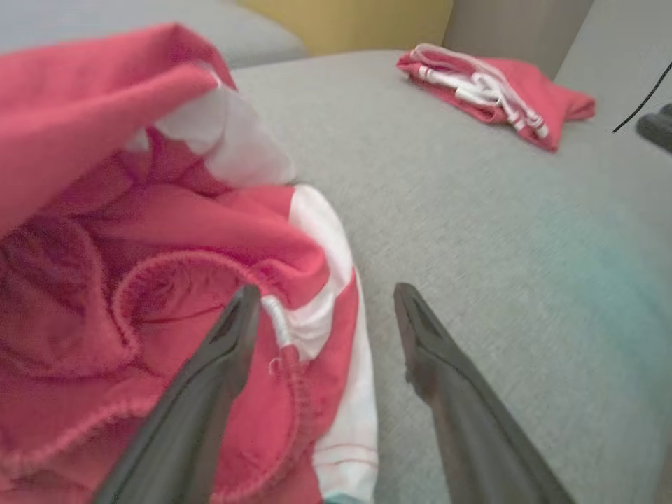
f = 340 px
Work out how far the point at (154,161) is from the camera's viewpoint. Report lengths in metres. 0.132 metres.
Range to the point at (654,426), in metres? 0.172 metres.
What's the distance to the point at (236,365) from the camera position, in metres? 0.077 metres.
quick q: the point at (5,157) under 0.04 metres from the cam? Reply YES or NO. NO.
Which is closest to the camera between the point at (235,61) and the point at (31,407)? The point at (31,407).
Between the point at (235,61) and the point at (654,426), how far is it, in metres? 0.613 metres.
For this image, determine the depth of the point at (617,248). Report lengths in metres. 0.253 metres.
Could you work out the distance between the point at (5,157) and the point at (617,248), in metres? 0.336 metres.
